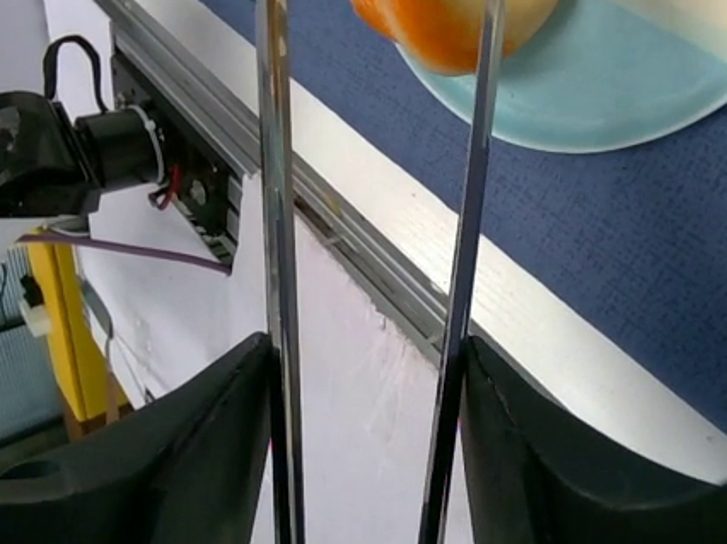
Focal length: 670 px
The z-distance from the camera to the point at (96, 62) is 0.58 m.
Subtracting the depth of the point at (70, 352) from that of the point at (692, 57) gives -3.97 m.
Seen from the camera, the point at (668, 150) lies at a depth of 0.21 m.
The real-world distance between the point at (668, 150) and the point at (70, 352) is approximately 4.40 m.
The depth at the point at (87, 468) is 0.08 m.
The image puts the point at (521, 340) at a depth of 0.30 m.
